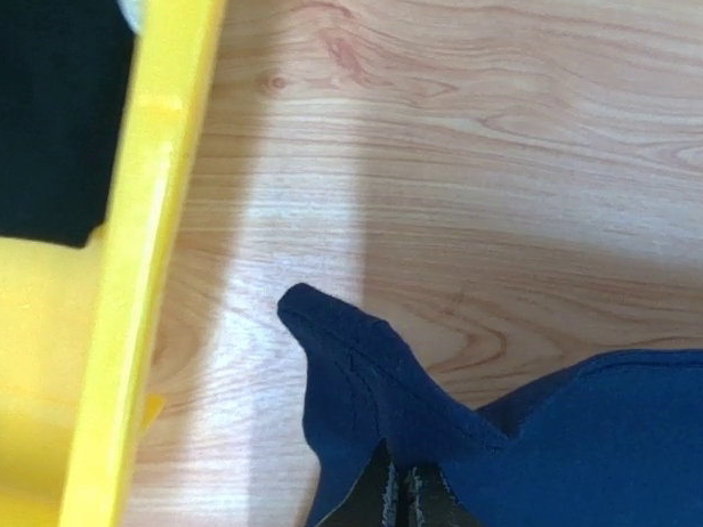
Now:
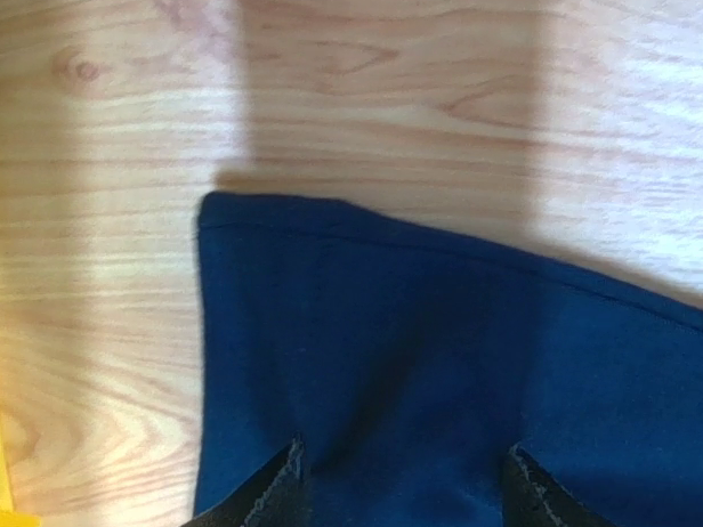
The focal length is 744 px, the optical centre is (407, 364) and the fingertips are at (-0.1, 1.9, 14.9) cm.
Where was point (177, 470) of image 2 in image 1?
[265, 377]
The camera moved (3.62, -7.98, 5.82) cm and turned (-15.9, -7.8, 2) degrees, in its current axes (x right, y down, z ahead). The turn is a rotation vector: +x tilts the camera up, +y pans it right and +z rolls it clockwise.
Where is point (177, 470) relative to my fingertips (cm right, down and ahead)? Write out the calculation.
Match in image 1: (265, 377)
Lens distortion: small
Corrected for the turn = (265, 377) rotated by (15.9, 7.8, -2) degrees = (362, 171)
Parallax in y = 171 − 470 = -299 px
Pixels from centre = 171 − 364 = -193 px
Depth = (focal length × move down − pixels from centre × move ahead) ÷ parallax = (744 × (-7.98) − (-193) × 5.82) ÷ (-299) = (-5937.12 − (-1123.26)) ÷ (-299) = -4813.86 ÷ (-299) = 16.1 cm
Right of the camera = (x − centre x) × depth ÷ focal length = (177 − 407) × 16.1 ÷ 744 = -5.0 cm
Down from the camera = (y − centre y) × depth ÷ focal length = (470 − 364) × 16.1 ÷ 744 = 2.3 cm
Offset = (right, down, depth) − fingertips = (-5.0, 2.3, 16.1) − (-0.1, 1.9, 14.9) = (-4.9, 0.4, 1.2) cm
Between the fingers? maybe
